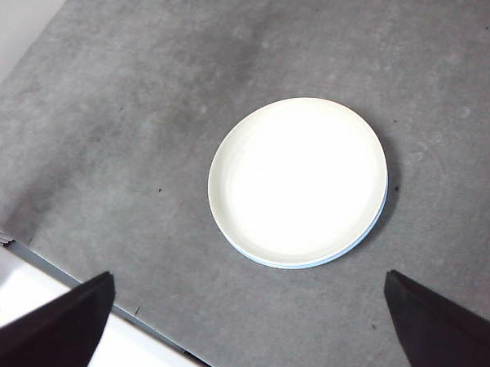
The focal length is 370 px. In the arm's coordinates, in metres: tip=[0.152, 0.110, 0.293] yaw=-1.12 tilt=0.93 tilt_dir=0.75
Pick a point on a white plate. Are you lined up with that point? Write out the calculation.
White plate: at (297, 182)
Spot straight below the gripper: (352, 357)
Error right in the picture ~ -0.037 m
Error up in the picture ~ 0.189 m
Picture right, in the arm's axes = (cos(yaw), sin(yaw)) = (cos(-1.12), sin(-1.12)) = (0.436, -0.900)
Picture up, in the arm's axes = (-sin(yaw), cos(yaw)) = (0.900, 0.436)
Move = error right * picture right + error up * picture up = -0.037 * (0.436, -0.900) + 0.189 * (0.900, 0.436) = (0.154, 0.116) m
New position = tip + move = (0.152, 0.110) + (0.154, 0.116) = (0.306, 0.226) m
Length of the move = sqrt(0.154**2 + 0.116**2) = 0.193 m
Lined up (within 0.02 m)? 0.193 >= 0.02, so no
